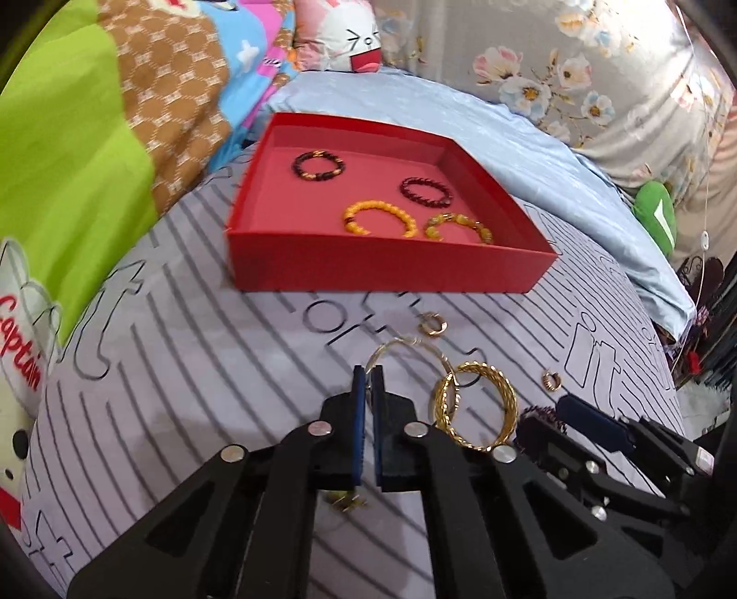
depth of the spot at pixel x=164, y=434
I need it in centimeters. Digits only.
10.3

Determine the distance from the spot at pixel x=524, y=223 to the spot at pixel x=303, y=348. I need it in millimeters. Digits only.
218

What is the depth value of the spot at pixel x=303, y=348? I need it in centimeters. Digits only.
15.5

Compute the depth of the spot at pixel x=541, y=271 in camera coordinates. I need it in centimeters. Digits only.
20.4

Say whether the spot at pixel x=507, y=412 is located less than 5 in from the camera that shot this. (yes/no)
No.

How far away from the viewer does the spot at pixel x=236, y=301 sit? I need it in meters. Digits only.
0.162

